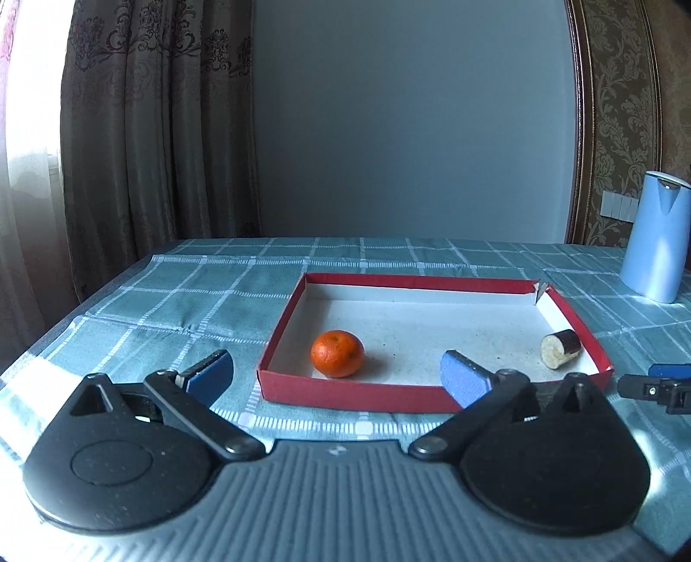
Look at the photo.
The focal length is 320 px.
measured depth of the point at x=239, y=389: 25.3 cm
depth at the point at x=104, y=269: 71.5 cm
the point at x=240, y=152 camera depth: 118.6 cm
